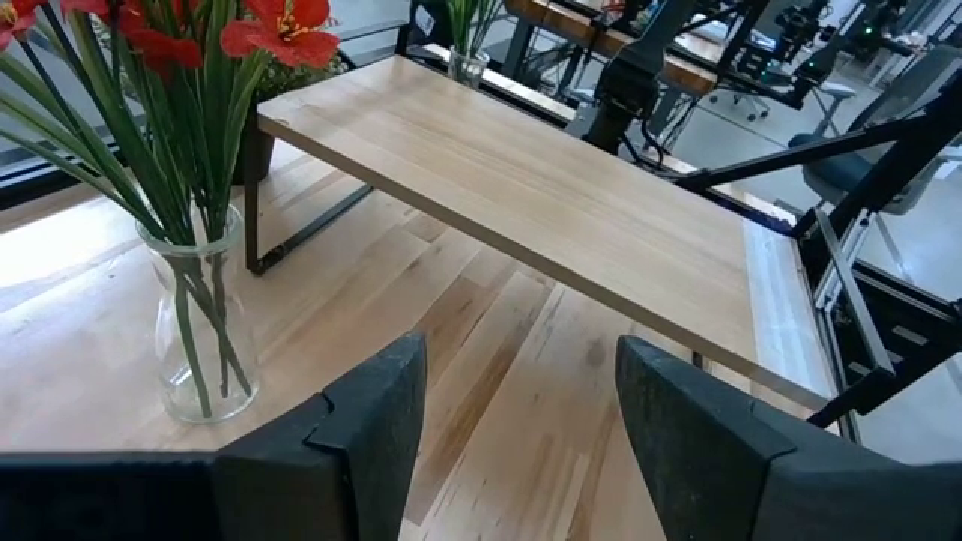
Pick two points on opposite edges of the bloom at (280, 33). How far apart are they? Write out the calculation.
Actual size ≈ 3.3 cm
Edge pixels: (223, 33), (328, 33)
Apparent size = 328 − 223 = 105 px
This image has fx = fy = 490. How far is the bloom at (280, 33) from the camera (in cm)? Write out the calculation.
Distance from the camera = focal length × actual size ÷ apparent size = 490 × 3.3 ÷ 105 = 15.4 cm
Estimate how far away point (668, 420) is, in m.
0.083
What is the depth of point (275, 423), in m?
0.065
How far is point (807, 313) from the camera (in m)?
0.335
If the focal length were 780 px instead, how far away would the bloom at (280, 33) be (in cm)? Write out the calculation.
Distance from the camera = focal length × actual size ÷ apparent size = 780 × 3.3 ÷ 105 = 24.5 cm
